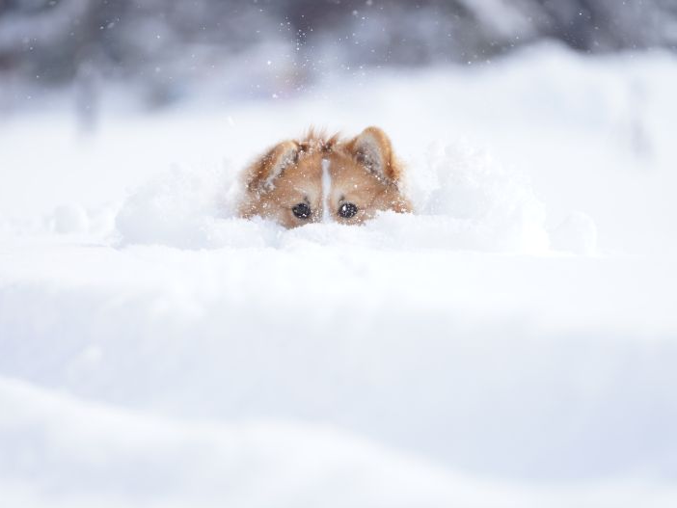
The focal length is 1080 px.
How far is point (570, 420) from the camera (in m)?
0.624
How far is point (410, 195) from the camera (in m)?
1.113
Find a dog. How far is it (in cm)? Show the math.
Position in the image: (325, 180)
Edge pixels: (246, 188), (402, 171)
Apparent span = √((402 - 246)² + (188 - 171)²) = 157 px
Real span ≈ 16.0 cm
Depth = focal length × real span / apparent span = 1080 × 16.0 / 157 = 110.1 cm
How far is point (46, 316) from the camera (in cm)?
73.7
